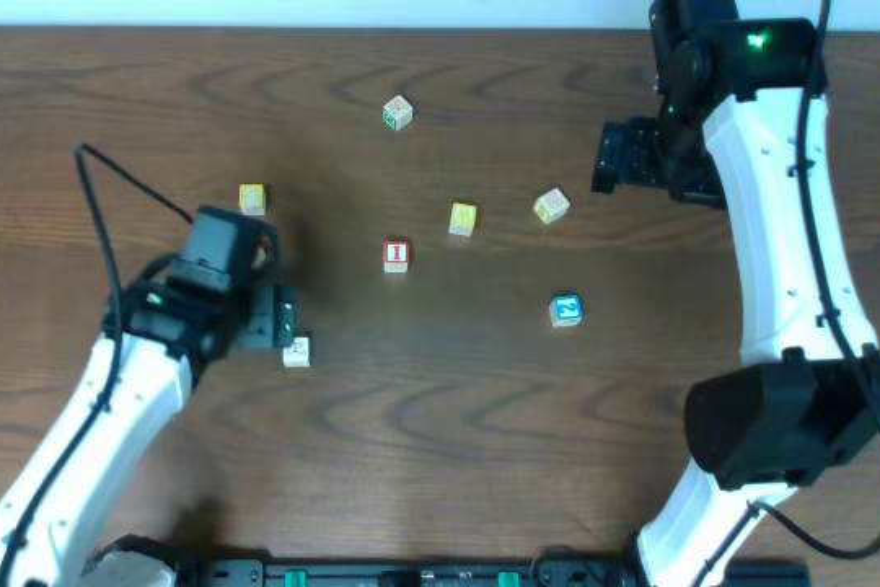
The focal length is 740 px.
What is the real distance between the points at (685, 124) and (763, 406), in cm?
23.5
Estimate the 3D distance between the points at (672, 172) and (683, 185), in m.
0.027
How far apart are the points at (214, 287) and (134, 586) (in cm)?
25.2
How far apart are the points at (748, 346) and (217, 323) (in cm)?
36.6
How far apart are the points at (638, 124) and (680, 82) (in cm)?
16.0
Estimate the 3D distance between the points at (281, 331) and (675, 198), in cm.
39.3
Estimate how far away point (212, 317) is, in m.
0.555
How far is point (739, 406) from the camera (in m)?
0.467
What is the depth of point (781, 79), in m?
0.485
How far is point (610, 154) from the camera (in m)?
0.701
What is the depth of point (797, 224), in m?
0.462
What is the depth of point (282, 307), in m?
0.739
